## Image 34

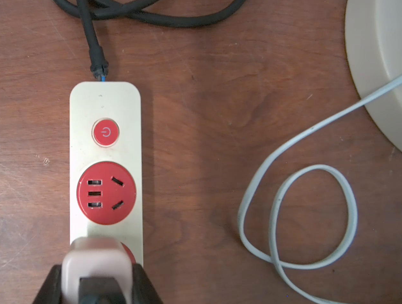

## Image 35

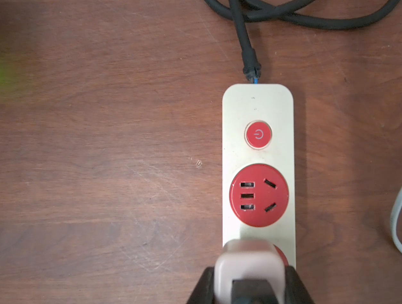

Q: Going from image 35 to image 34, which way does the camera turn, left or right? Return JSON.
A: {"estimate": "right"}
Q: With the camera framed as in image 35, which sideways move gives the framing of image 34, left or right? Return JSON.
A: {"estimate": "right"}
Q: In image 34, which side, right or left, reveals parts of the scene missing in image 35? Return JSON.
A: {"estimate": "right"}
